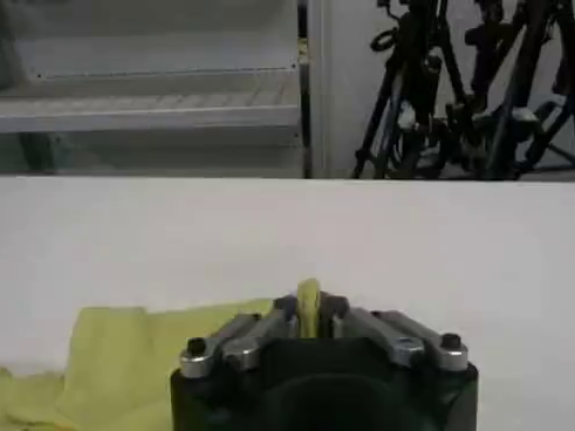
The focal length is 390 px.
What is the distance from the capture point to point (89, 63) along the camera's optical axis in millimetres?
1185

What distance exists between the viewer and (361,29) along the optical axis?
1159 mm

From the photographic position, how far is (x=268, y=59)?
1.108 metres

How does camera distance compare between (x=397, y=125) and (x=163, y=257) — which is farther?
(x=397, y=125)

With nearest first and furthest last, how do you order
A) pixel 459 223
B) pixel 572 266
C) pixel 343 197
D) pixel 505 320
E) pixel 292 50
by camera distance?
pixel 505 320 < pixel 572 266 < pixel 459 223 < pixel 343 197 < pixel 292 50

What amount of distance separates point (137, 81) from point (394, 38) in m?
0.703

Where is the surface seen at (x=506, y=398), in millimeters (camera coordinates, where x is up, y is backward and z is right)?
(-81, -166, 97)

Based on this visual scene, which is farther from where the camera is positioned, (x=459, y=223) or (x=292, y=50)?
(x=292, y=50)

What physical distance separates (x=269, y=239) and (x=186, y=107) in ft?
2.202

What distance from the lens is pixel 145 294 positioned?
0.245 metres

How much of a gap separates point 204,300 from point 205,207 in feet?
0.382

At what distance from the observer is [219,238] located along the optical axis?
0.294 metres

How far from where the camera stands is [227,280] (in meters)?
0.250

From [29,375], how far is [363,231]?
0.219 m

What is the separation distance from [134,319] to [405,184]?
9.79 inches

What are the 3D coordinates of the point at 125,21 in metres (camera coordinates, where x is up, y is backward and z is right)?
(0.545, -1.112, -0.455)

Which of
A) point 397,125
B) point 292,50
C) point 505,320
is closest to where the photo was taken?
point 505,320

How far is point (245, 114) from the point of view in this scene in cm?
81.4

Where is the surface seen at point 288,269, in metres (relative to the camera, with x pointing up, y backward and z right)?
(-0.036, -0.255, 0.001)

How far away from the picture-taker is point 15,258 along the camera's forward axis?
29.0 cm

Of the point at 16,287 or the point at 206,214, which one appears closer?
the point at 16,287

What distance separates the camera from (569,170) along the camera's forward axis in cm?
107.8

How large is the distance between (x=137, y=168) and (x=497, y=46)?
1.071 meters
